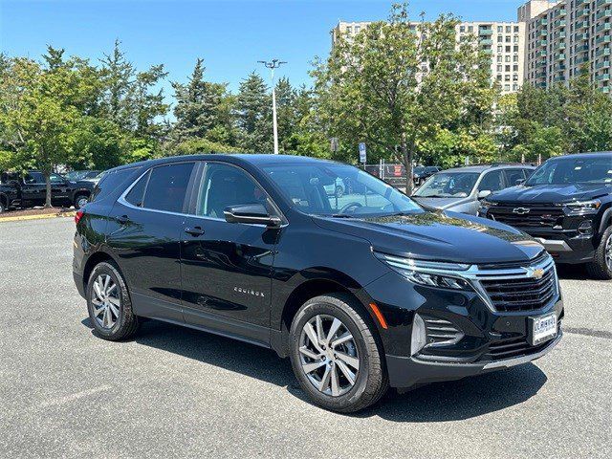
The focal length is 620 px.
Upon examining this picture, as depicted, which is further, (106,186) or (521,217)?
(521,217)

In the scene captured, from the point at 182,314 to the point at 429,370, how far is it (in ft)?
7.39

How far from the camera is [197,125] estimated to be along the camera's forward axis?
229ft

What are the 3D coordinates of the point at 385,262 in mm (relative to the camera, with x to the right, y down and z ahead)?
(489, 202, 3770)

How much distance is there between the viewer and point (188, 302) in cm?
497

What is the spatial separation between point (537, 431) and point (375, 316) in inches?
46.3

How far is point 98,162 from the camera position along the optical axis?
44.1 meters

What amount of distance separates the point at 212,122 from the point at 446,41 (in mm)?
48594

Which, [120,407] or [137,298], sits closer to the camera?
[120,407]

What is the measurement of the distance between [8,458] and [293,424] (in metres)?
1.64

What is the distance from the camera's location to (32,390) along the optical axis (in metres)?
4.55

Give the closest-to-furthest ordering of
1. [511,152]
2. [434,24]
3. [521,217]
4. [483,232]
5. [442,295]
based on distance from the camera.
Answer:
[442,295] < [483,232] < [521,217] < [434,24] < [511,152]

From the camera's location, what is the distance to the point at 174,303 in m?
5.12

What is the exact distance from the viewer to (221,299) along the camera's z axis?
15.4ft

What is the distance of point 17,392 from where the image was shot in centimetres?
452

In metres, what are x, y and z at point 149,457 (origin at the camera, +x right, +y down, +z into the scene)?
(-0.87, 1.27, 3.44)

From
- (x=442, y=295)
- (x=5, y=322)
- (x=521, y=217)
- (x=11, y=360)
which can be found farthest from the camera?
(x=521, y=217)

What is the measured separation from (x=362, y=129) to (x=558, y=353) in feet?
69.9

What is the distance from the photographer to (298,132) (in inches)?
2835

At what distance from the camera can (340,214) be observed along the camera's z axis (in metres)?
4.51

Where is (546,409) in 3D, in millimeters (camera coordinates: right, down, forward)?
(1568, 1175, 4012)

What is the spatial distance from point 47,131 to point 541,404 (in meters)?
25.1

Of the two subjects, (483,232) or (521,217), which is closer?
(483,232)
